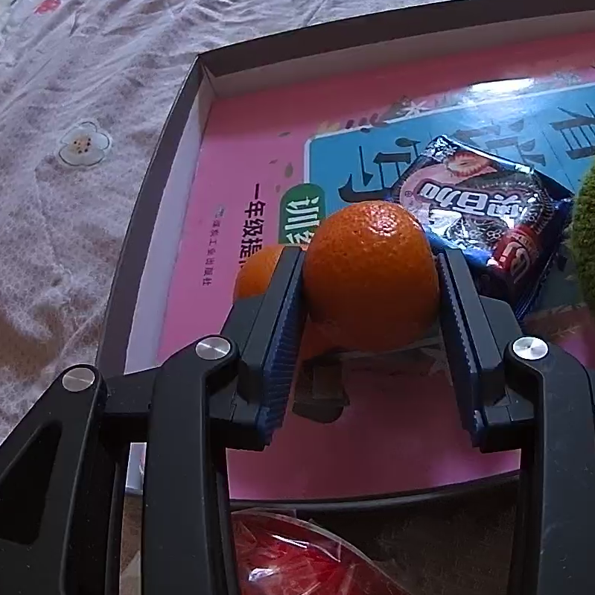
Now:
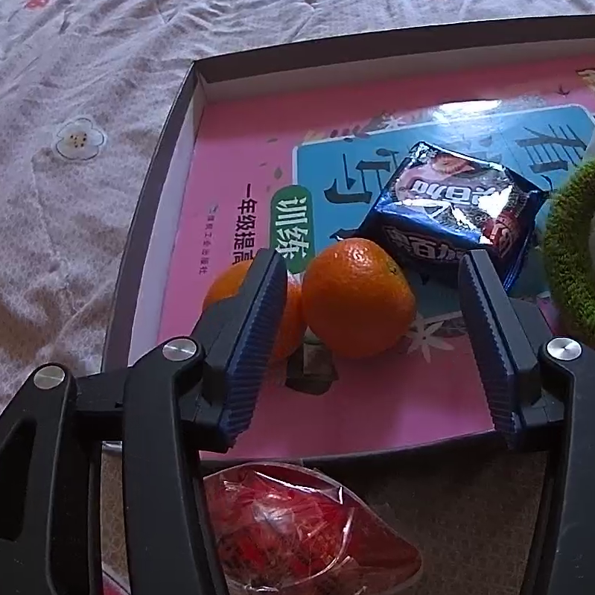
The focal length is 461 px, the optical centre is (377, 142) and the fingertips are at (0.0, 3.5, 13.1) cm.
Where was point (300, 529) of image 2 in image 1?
[288, 591]
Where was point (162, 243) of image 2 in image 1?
[164, 252]
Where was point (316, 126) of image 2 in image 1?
[331, 117]
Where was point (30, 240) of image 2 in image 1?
[33, 253]
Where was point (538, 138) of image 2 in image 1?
[574, 119]
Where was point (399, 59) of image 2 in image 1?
[420, 39]
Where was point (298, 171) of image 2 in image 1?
[311, 168]
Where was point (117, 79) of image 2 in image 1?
[122, 78]
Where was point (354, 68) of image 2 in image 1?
[372, 52]
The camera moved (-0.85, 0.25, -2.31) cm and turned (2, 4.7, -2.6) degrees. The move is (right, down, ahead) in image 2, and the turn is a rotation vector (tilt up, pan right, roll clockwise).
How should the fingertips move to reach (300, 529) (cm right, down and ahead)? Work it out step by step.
Match in image 1: (288, 591)
Lens distortion: too large to triangulate
Depth by eye ≈ 7.4 cm
Right of the camera ≈ -1.7 cm
Down from the camera ≈ 8.5 cm
From the fingertips = (right, down, depth) - fingertips = (-1.7, 8.5, 7.4) - (0.0, 3.5, 13.1) = (-1.7, 5.0, -5.7) cm
If I closed now, would that point be between the fingertips? no
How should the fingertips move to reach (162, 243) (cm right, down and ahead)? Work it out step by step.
Match in image 1: (164, 252)
Lens distortion: large, but it has little effect on this depth
Corrected for the turn = (164, 252) rotated by (-2, -4.7, 2.6) degrees = (109, 263)
Parallax in x = 109 - 162 = -53 px
Pixels from centre = 109 - 377 = -268 px
Depth = (focal length · move right - pixels from centre · move ahead) / parallax = (461 · (-0.85) - (-268) · (-2.31)) / (-53) = (-391.85 - 619.08) / (-53) = -1010.93 / (-53) = 19.1 cm
Right of the camera ≈ -9.8 cm
Down from the camera ≈ 4.6 cm
From the fingertips = (right, down, depth) - fingertips = (-9.8, 4.6, 19.1) - (0.0, 3.5, 13.1) = (-9.8, 1.1, 6.0) cm
If I closed now, would that point be between the fingertips? no
